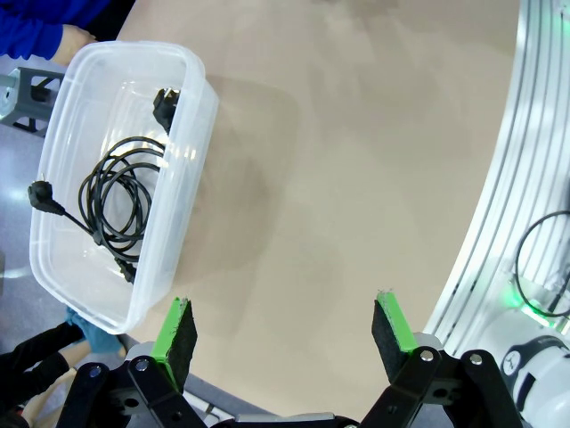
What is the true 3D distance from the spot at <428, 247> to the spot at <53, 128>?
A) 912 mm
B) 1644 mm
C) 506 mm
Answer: C)
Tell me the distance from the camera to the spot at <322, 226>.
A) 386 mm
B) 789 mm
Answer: A)
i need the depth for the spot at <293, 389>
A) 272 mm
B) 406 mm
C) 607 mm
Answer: B)
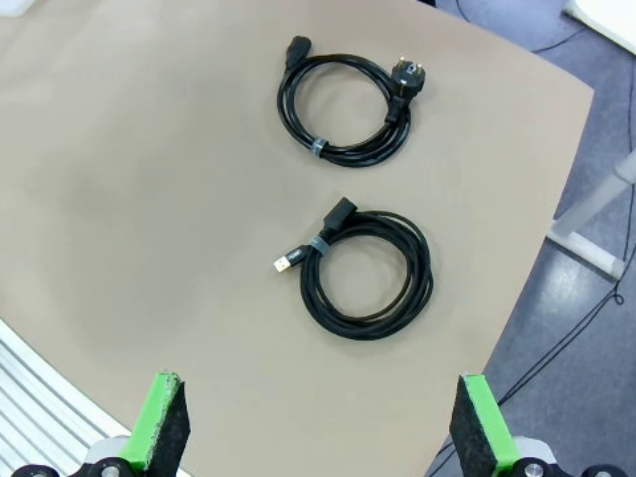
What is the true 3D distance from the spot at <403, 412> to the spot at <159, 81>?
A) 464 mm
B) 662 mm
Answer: A)
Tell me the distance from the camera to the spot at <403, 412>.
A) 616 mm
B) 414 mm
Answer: B)
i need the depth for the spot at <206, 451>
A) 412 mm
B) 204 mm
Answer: A)
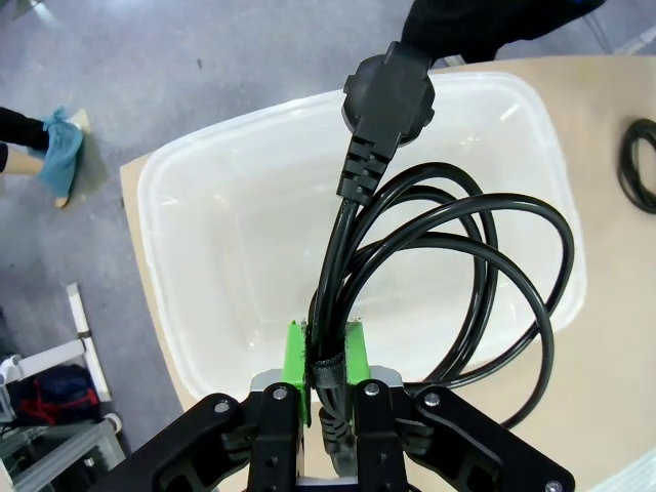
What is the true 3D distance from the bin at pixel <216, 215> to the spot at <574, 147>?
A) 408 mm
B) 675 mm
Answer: A)
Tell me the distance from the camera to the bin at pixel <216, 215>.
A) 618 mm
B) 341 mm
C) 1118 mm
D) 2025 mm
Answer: B)
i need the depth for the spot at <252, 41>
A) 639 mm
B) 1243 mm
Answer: B)
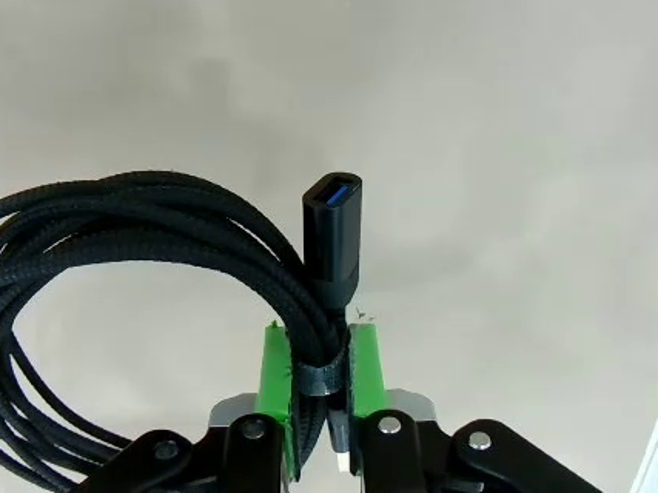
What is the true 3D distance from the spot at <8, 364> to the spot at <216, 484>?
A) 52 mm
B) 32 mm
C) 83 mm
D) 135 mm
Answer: C)
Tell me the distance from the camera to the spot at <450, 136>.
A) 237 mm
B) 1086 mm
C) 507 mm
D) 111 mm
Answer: A)
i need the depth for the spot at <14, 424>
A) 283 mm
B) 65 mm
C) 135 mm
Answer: C)
